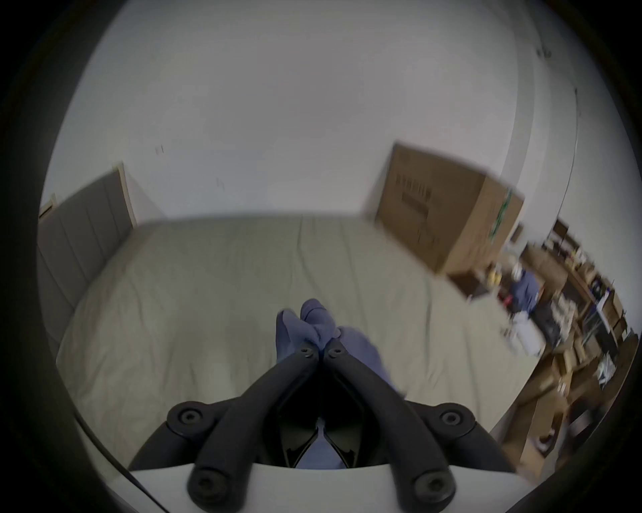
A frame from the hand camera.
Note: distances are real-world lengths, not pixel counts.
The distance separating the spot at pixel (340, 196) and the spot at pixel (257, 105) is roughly 65.1 cm.
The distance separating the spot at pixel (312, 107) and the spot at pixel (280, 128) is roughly 18.3 cm.
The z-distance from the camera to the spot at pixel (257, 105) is 63.6 cm.
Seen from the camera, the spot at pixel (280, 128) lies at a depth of 73.3 cm.
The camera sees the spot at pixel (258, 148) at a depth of 76.6 cm.
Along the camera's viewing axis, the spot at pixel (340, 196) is 103.2 cm out.
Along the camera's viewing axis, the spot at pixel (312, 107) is 70.2 cm out.
